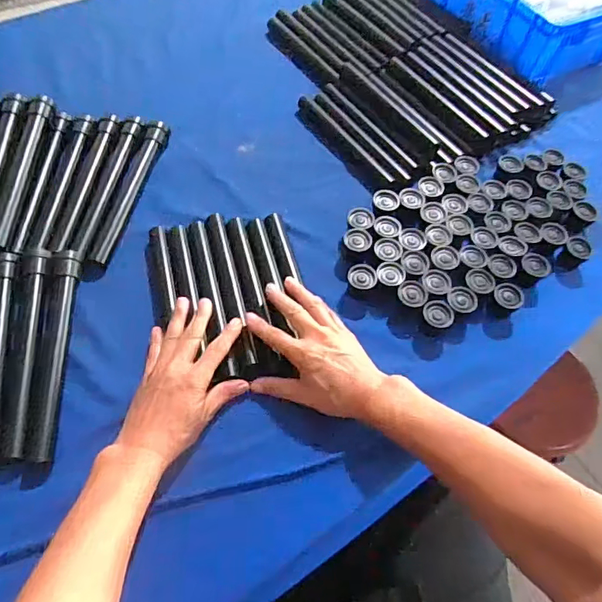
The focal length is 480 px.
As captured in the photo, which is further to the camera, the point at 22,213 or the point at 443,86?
the point at 443,86

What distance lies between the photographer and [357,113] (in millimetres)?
735

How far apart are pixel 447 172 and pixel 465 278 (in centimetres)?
17.7

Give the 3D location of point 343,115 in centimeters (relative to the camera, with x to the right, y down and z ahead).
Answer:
(6.7, -28.7, 74.0)

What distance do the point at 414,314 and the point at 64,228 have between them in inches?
17.78

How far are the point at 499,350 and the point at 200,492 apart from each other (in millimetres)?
383

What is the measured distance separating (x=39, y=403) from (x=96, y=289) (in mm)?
143

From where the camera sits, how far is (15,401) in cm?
49.9

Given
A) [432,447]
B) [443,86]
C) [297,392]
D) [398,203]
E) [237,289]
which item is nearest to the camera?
[432,447]

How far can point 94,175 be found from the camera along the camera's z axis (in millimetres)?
661

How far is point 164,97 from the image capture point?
782 mm

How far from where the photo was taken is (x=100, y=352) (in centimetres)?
54.0

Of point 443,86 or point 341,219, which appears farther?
point 443,86

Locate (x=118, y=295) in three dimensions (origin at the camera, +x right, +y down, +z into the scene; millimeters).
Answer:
(-218, -7, 580)

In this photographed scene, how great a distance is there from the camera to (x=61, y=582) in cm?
34.4

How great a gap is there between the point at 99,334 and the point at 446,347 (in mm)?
406

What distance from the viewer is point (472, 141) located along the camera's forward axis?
0.71m

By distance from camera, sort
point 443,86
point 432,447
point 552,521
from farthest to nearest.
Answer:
1. point 443,86
2. point 432,447
3. point 552,521

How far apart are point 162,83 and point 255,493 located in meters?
0.66

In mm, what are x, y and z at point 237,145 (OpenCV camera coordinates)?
(-96, -236, 727)

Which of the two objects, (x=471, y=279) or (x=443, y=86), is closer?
(x=471, y=279)

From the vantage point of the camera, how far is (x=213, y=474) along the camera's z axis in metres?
0.50

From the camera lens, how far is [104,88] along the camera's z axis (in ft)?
2.55
